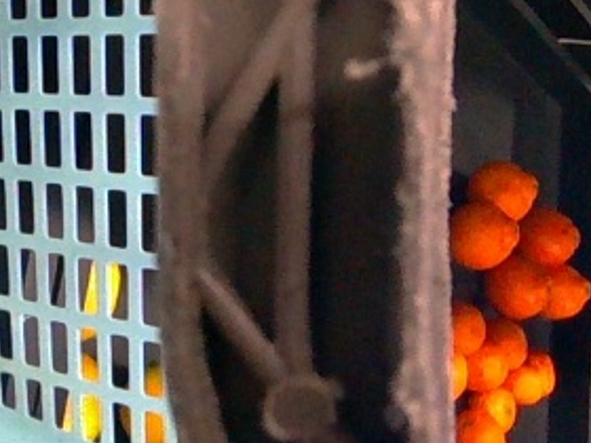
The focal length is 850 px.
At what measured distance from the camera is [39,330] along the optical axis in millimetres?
319

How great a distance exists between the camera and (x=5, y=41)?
0.301 meters

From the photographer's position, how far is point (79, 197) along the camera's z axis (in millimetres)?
299

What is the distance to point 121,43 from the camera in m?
0.282

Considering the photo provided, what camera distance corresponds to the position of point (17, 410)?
13.00 inches

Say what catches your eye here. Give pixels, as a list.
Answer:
- handle [298,235]

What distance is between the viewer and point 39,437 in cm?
32.4
